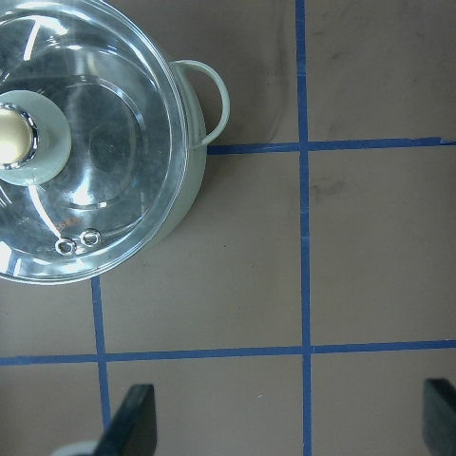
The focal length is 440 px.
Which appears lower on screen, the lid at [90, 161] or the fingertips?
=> the fingertips
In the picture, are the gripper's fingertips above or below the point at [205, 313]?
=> below
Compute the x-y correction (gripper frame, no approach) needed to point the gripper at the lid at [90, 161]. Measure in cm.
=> 15 to the left, 9 up
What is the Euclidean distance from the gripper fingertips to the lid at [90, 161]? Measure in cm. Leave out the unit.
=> 29
